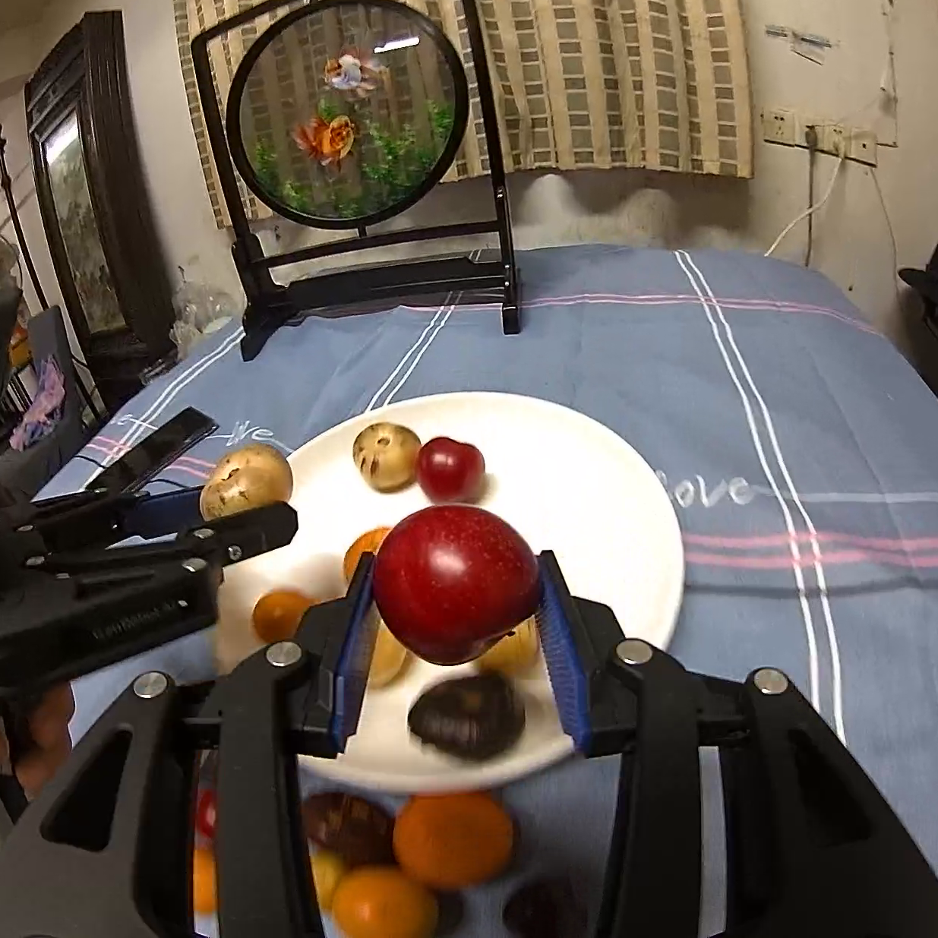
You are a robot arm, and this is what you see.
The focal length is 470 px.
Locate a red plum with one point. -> column 455, row 583
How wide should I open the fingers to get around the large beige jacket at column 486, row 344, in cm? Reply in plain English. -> I can't spot any large beige jacket.
